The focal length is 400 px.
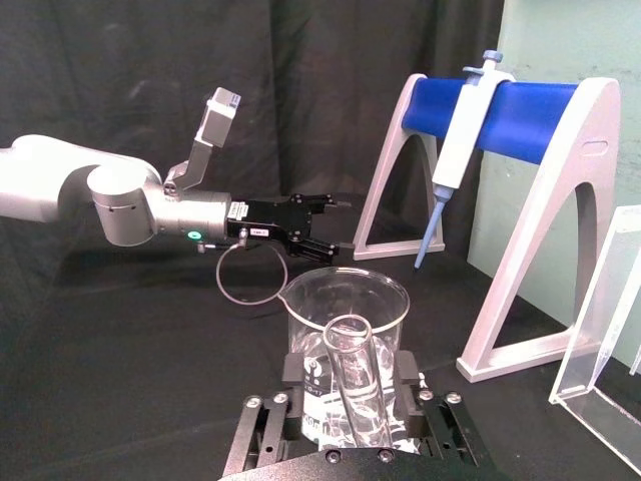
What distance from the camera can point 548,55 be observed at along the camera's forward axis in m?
0.77

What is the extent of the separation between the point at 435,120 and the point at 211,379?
0.39 m

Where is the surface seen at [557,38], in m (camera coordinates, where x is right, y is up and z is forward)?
(0.456, 0.390, 0.749)

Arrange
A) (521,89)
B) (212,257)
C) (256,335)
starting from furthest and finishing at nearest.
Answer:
1. (212,257)
2. (256,335)
3. (521,89)

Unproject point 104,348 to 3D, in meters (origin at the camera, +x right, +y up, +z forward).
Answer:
(-0.228, -0.113, 0.416)

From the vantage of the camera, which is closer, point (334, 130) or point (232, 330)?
point (232, 330)

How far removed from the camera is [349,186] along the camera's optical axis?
38.46 inches

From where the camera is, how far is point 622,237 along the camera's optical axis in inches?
11.45

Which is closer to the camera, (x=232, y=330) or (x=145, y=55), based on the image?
(x=232, y=330)

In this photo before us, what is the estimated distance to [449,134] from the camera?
1.355ft

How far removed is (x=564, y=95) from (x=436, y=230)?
13.79 inches

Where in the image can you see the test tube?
(356,381)

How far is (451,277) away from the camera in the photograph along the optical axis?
59.2cm

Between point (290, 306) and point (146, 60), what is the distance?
657mm

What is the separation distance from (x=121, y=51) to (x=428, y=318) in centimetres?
70.4

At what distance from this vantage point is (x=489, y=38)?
842mm

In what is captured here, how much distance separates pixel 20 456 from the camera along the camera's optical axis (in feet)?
0.99

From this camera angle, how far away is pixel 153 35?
718 millimetres
